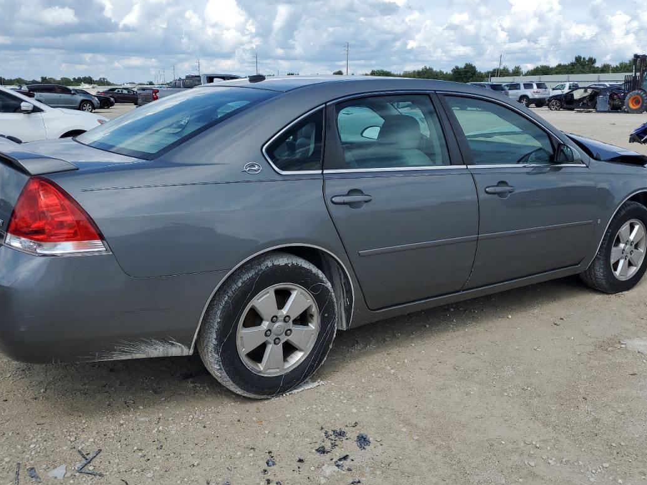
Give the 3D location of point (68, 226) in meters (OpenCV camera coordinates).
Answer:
(-1.05, -0.07, 2.73)

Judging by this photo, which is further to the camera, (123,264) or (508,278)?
(508,278)

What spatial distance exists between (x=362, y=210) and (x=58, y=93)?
1255 inches

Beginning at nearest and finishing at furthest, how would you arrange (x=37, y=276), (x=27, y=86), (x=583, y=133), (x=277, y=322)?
(x=37, y=276) → (x=277, y=322) → (x=583, y=133) → (x=27, y=86)

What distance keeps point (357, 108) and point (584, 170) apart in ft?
6.18

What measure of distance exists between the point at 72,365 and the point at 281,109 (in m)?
1.86

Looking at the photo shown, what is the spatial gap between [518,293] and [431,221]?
1.75 metres

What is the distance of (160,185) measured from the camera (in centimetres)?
292

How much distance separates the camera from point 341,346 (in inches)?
162

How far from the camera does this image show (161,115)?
376 centimetres

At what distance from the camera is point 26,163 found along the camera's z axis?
112 inches

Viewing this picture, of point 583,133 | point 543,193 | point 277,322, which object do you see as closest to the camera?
point 277,322

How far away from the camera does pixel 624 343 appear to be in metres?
4.22

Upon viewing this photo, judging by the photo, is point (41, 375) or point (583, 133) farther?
point (583, 133)

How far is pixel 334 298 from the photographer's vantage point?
137 inches

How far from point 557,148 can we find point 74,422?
339 centimetres

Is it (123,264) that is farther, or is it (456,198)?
(456,198)

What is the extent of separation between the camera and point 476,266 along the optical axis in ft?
13.3

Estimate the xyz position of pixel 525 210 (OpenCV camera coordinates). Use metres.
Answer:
(1.27, -0.20, 4.18)

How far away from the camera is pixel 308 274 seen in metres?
3.31

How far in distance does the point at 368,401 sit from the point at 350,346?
0.72 m

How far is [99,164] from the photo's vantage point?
300 centimetres

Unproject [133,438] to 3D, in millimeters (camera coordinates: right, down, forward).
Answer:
(-867, 895, 3032)
